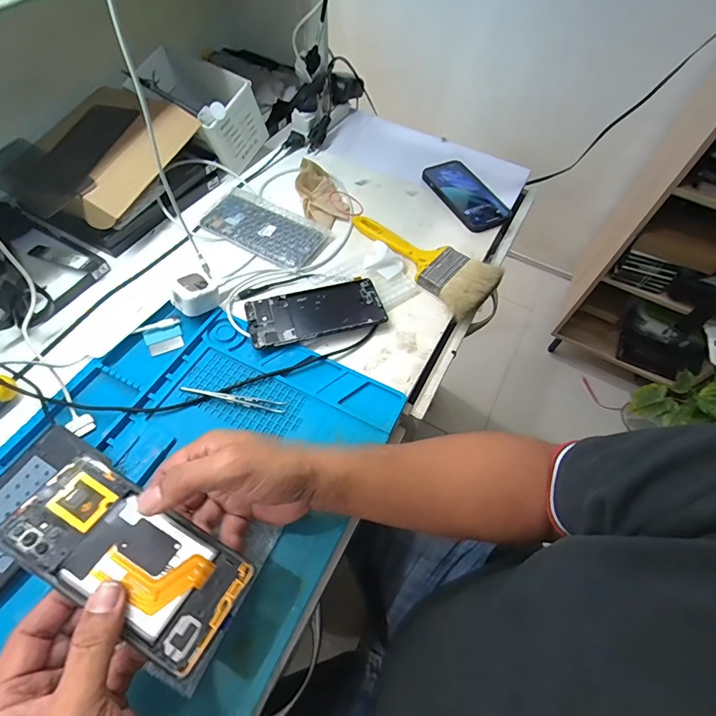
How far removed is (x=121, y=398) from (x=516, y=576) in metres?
0.40

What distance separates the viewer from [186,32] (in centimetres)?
66.8

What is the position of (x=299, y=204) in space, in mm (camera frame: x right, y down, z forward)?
(-86, -227, 607)

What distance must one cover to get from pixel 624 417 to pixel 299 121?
1203 mm

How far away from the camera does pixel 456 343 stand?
0.51m

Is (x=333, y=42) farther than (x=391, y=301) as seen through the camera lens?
Yes

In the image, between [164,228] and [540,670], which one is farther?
[164,228]

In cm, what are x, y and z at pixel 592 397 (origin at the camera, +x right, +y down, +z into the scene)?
(74.9, 12.6, 130.9)

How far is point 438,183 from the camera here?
2.135ft

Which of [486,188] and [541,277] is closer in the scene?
[486,188]

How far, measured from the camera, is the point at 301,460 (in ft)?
0.99

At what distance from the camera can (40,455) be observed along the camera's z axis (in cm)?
37.1

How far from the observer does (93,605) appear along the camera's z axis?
0.836ft

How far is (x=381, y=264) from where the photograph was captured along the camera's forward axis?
53.6 cm

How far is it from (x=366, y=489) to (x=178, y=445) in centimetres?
20.1

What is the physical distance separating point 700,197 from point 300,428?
3.112 feet

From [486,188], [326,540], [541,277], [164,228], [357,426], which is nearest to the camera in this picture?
[326,540]

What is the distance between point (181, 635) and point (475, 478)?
0.796 feet

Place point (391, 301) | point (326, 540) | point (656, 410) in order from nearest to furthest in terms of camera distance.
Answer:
point (326, 540)
point (391, 301)
point (656, 410)

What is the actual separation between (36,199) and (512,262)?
1.50 metres

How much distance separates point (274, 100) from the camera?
69.5 centimetres

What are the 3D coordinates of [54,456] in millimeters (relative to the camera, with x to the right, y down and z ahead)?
(-275, 89, 371)

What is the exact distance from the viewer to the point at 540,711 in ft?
0.78
